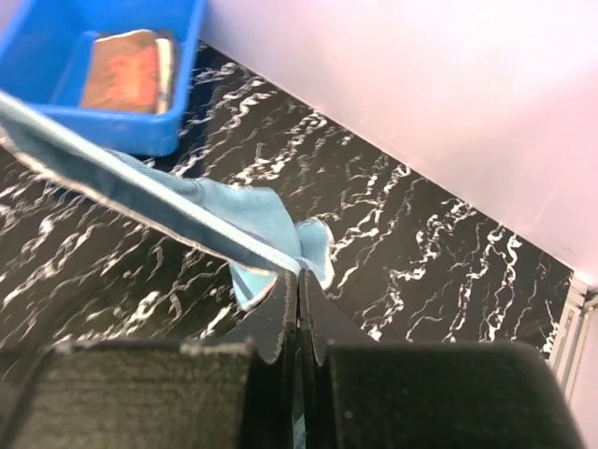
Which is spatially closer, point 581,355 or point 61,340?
point 61,340

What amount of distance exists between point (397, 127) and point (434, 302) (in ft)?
1.10

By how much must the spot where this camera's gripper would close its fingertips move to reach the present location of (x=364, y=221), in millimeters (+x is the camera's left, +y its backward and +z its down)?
(-116, -527, -33)

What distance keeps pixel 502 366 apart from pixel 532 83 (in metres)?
0.62

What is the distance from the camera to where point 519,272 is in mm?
671

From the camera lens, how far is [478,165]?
0.66m

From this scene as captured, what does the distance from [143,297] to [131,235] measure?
112 millimetres

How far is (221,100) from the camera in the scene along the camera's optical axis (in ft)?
2.54

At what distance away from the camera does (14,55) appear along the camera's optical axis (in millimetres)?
609

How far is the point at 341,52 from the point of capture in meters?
0.67

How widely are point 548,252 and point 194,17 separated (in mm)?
819

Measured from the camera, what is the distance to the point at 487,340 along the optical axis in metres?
0.60

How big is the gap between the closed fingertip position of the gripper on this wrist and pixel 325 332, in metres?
0.07

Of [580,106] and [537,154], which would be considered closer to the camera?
[580,106]

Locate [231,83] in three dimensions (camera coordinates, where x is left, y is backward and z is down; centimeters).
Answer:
(15.7, -80.1, -31.8)

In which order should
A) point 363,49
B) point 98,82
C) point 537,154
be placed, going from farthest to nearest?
point 98,82 > point 363,49 > point 537,154

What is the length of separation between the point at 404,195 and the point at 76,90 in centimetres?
67.9

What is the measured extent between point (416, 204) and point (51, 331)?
0.64 meters

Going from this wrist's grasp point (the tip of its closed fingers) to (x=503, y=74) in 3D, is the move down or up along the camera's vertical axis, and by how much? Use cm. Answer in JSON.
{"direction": "up", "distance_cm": 24.6}

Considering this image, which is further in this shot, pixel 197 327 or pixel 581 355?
pixel 581 355

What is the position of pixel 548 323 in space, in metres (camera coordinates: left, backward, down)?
(-0.426, -0.628, 0.164)

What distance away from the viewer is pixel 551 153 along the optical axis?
0.57 metres

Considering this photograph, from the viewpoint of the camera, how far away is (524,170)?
0.62 meters

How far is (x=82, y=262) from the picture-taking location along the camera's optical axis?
1.846ft

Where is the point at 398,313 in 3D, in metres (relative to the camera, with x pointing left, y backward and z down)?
(-0.156, -0.597, 0.139)

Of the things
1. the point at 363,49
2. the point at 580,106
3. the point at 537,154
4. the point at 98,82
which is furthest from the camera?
the point at 98,82

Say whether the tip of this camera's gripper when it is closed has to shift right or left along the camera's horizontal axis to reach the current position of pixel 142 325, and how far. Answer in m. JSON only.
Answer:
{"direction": "left", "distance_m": 0.232}
